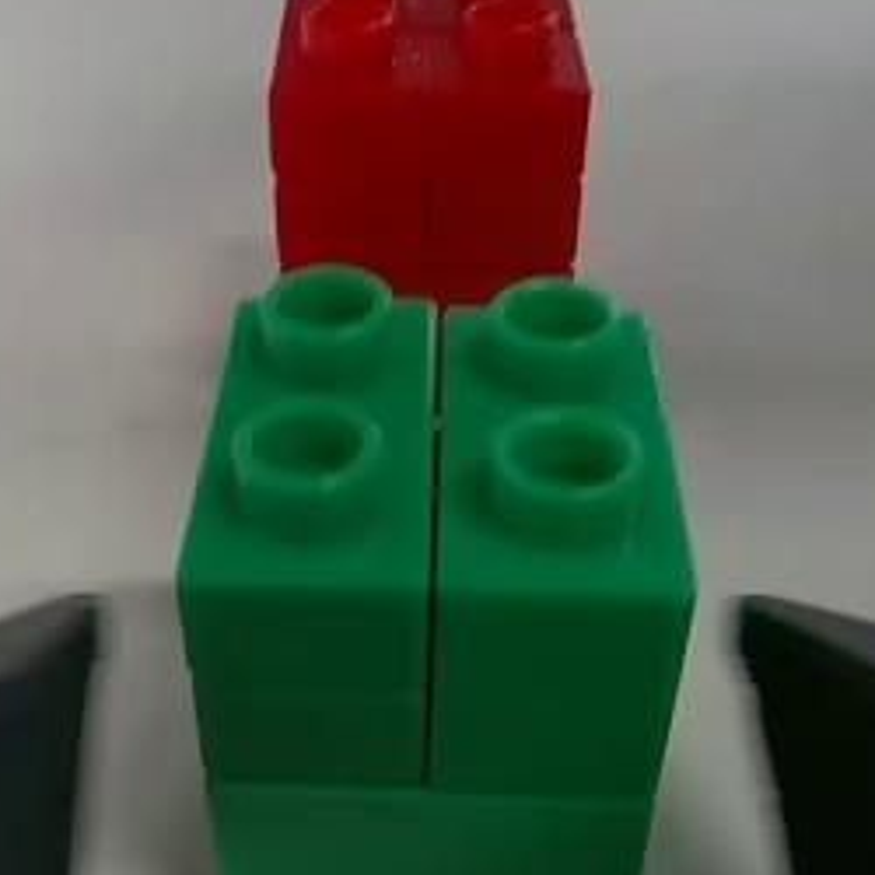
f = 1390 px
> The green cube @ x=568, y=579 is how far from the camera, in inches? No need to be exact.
3 in.
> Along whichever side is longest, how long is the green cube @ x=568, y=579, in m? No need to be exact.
About 0.04 m.
